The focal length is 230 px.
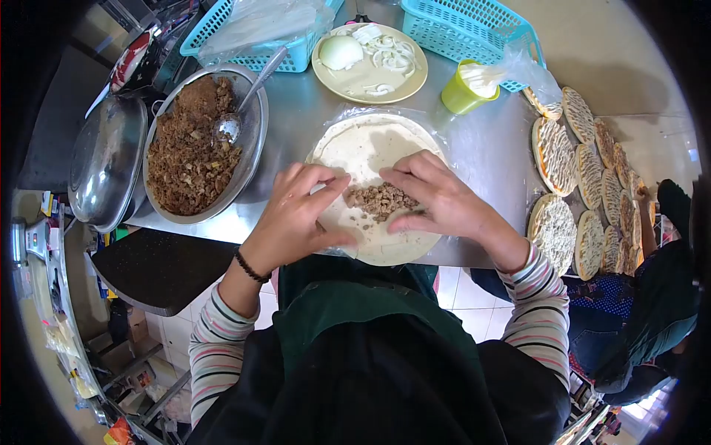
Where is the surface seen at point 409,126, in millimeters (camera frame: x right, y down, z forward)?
(67, -141, 276)

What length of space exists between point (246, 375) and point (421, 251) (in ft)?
0.846

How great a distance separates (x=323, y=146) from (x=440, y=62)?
1.011 feet

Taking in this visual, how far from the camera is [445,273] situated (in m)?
1.112

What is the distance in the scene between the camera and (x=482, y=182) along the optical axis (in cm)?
41.0

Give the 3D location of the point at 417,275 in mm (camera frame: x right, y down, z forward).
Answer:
(122, 93, 468)

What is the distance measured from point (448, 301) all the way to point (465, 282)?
0.142 meters

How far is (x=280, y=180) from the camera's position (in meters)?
0.235

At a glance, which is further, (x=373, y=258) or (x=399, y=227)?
(x=373, y=258)

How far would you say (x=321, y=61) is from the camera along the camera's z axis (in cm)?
29.5

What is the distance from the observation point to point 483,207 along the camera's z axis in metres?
0.243

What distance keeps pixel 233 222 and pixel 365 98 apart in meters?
0.285

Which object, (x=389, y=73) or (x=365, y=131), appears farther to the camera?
(x=389, y=73)

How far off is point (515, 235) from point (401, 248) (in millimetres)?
156

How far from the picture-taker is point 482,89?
9.80 inches

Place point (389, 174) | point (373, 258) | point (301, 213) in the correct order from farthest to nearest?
point (373, 258) > point (389, 174) > point (301, 213)

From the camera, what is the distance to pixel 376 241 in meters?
0.284

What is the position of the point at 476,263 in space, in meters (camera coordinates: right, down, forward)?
(0.226, 0.062, 0.400)

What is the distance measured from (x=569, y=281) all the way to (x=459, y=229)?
1.976ft

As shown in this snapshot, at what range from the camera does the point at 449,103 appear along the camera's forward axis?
1.069ft

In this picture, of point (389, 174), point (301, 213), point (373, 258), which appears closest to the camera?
point (301, 213)

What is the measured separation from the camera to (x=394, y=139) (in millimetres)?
274

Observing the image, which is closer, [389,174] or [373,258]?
[389,174]
